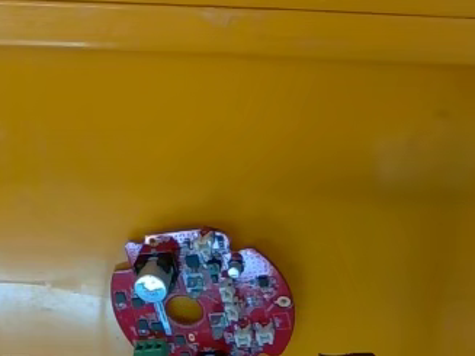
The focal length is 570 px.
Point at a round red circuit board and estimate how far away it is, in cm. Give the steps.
Location: (201, 311)
Endpoints: (130, 243), (262, 354)
Size in the image = sqrt((262 - 130)**2 + (354 - 243)**2) = 172 px
Real size ~ 8.8 cm
Depth = focal length * real size / size in the image = 570 * 8.8 / 172 = 29.2 cm
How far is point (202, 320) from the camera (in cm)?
28.5
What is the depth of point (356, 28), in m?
0.18
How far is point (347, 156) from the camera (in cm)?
26.6
